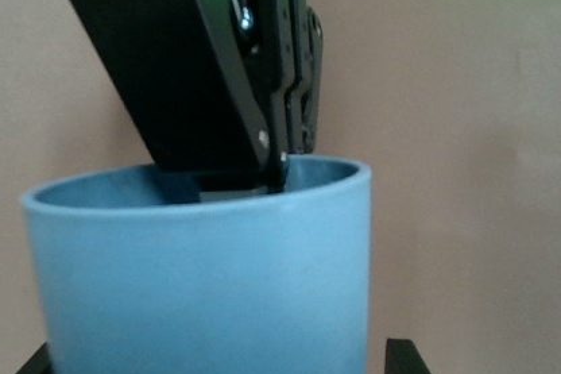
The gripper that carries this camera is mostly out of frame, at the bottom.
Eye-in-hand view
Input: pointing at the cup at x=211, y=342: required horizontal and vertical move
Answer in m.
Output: Jog 0.000 m to the left and 0.033 m up.
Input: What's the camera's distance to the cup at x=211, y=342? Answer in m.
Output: Roughly 0.106 m from the viewpoint.
